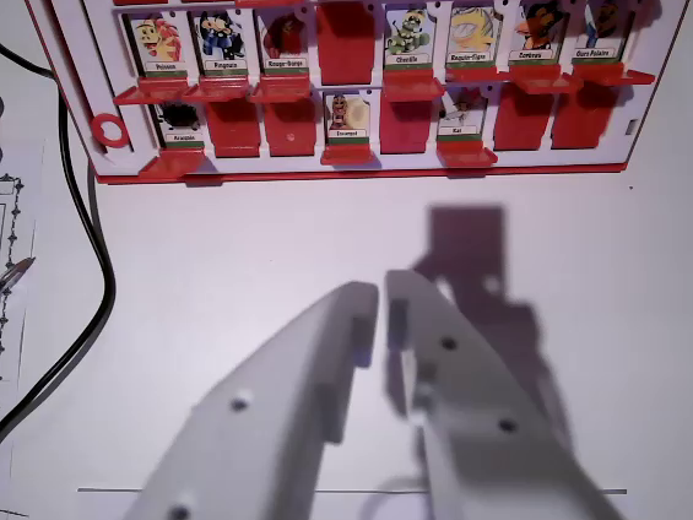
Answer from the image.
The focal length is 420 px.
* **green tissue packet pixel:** no green tissue packet visible
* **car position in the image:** not found
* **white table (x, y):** (248, 243)
